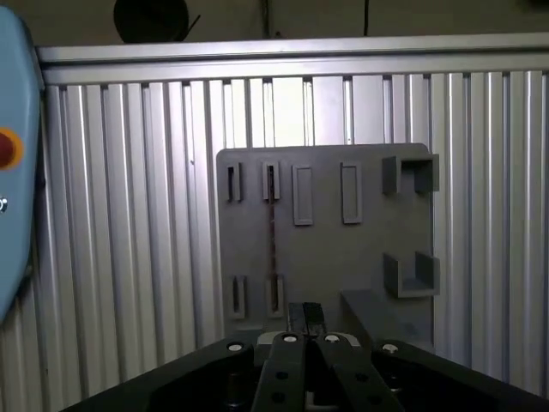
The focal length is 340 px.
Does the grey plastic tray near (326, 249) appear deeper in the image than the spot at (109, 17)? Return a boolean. False
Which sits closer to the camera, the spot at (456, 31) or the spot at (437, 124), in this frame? The spot at (437, 124).
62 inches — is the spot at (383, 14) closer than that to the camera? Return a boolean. True
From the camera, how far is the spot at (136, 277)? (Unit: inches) Approx. 13.3 inches.
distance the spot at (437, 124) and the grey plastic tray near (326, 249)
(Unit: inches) Approx. 6.5 inches.
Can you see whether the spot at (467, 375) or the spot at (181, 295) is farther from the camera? The spot at (181, 295).
